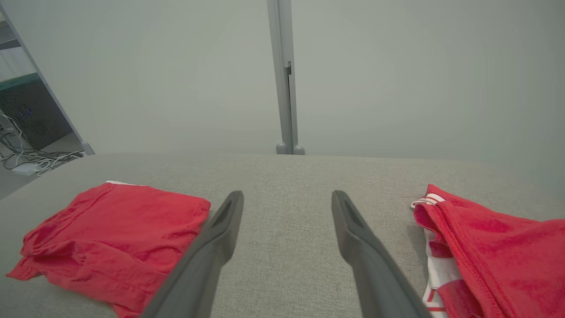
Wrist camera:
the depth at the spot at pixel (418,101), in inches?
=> 23.4 inches
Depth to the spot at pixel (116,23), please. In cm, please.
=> 66.5 centimetres
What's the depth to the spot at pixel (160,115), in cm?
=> 83.6 centimetres
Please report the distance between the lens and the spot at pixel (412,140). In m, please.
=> 0.658 metres
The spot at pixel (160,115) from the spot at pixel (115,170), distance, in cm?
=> 44.0 centimetres
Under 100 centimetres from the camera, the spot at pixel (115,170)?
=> yes
